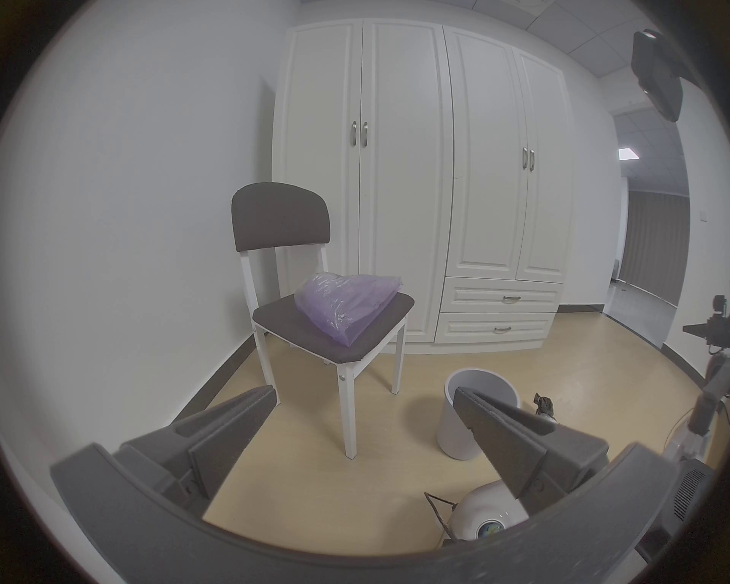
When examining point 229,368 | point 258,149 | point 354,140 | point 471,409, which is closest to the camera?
point 471,409

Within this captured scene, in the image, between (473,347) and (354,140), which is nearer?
(354,140)

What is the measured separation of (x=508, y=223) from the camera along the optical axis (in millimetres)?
770

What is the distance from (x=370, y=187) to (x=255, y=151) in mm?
748

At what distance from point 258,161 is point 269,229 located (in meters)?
0.78

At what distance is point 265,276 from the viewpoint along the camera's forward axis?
108.3 cm

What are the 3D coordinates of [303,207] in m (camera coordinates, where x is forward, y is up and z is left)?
(0.639, 0.295, 0.213)

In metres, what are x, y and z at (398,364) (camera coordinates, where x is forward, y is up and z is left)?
(0.723, -0.276, -0.128)

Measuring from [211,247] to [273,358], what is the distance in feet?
2.07

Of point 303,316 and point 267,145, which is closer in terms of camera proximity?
point 303,316

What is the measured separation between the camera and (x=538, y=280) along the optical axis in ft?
2.78

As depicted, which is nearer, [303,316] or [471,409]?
[471,409]

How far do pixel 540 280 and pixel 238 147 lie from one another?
170.7cm

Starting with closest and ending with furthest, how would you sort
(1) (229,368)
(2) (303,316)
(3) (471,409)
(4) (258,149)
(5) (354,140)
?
(3) (471,409) < (2) (303,316) < (5) (354,140) < (1) (229,368) < (4) (258,149)

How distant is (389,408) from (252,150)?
4.728ft

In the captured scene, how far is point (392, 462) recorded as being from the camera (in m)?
0.49

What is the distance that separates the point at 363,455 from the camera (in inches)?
20.39

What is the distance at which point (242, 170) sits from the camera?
809 millimetres

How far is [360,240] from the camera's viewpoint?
33.05 inches

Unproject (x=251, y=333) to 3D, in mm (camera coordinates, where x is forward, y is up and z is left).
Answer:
(1004, -231, 640)

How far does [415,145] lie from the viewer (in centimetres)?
68.9

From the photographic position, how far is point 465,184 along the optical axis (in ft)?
2.39

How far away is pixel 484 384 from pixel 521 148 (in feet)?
3.43
